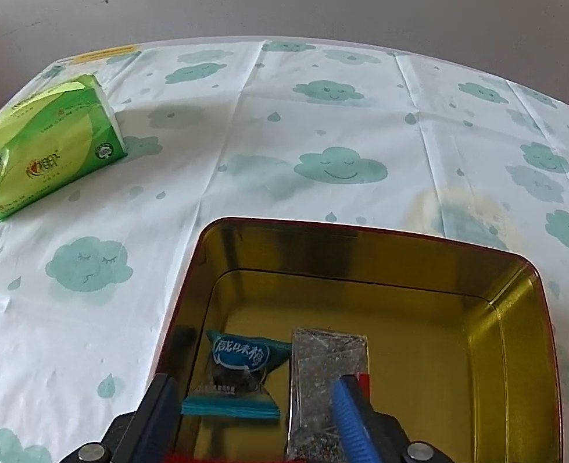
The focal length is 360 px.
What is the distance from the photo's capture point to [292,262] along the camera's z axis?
0.630 ft

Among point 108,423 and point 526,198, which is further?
point 526,198

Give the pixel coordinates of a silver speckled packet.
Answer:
[325, 391]

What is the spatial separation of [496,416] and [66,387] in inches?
9.63

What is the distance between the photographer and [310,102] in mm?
328

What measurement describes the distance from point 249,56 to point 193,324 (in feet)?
1.164

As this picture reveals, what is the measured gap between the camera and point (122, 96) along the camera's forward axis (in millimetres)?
360

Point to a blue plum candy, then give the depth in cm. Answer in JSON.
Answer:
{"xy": [243, 367], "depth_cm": 14.7}

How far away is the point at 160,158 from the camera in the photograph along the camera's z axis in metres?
0.280

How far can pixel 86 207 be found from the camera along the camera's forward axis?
0.817 feet

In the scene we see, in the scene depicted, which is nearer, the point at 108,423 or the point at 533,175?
the point at 108,423

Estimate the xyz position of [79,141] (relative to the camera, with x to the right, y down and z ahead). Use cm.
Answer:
(-16.0, -7.8, 24.7)

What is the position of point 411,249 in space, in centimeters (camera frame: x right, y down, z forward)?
(6.3, 0.7, 17.0)

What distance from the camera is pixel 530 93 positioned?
0.395 m

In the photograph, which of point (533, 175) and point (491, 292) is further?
point (533, 175)

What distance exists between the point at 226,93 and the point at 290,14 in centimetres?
81.5

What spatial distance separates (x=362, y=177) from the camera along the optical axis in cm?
26.1

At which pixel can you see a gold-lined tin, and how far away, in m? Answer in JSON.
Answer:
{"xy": [518, 303], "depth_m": 0.164}

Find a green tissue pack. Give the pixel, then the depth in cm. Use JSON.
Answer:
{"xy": [51, 145], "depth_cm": 23.9}

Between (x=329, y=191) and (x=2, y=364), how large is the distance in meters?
0.255

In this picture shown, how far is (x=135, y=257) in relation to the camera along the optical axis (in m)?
0.218
